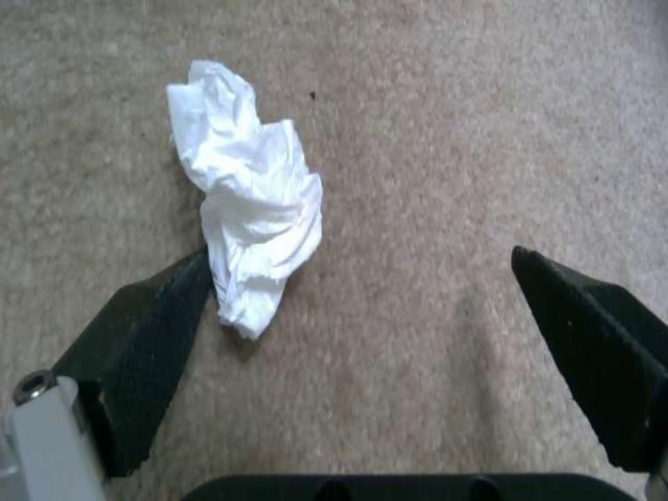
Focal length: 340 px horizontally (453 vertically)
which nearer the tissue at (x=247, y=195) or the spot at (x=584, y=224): tissue at (x=247, y=195)
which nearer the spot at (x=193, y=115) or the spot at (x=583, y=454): spot at (x=193, y=115)
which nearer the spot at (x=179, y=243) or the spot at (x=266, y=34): spot at (x=179, y=243)
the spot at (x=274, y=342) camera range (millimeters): 121
